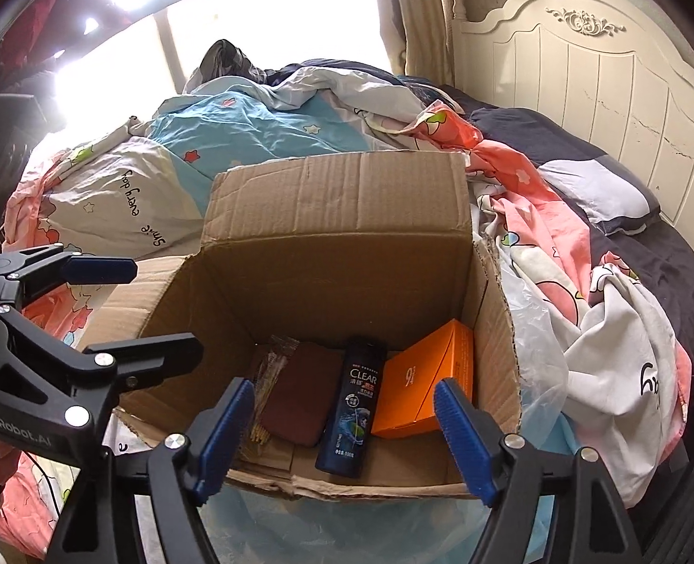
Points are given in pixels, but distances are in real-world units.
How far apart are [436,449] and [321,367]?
5.61 inches

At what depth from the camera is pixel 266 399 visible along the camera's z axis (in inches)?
10.49

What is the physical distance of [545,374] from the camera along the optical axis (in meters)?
0.203

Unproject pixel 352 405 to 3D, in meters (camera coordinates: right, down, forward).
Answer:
(0.006, 0.110, 0.243)

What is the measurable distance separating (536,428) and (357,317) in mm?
200

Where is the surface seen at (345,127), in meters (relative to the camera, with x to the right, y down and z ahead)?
(-0.002, -0.310, 0.520)

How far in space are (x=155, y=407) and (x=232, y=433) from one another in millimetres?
150

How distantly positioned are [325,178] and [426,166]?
83mm

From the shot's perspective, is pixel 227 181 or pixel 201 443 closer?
pixel 201 443

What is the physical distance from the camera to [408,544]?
157 mm

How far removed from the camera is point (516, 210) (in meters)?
0.359

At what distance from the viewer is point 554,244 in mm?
326

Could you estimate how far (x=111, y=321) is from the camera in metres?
0.181

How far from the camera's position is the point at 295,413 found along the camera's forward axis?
25.3 centimetres

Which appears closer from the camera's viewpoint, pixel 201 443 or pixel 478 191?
pixel 201 443

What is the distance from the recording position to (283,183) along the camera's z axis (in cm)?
23.6

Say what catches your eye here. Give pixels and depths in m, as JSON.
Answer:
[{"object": "shampoo bottle", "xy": [352, 408], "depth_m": 0.241}]

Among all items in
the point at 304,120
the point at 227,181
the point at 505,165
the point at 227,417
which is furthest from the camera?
the point at 304,120
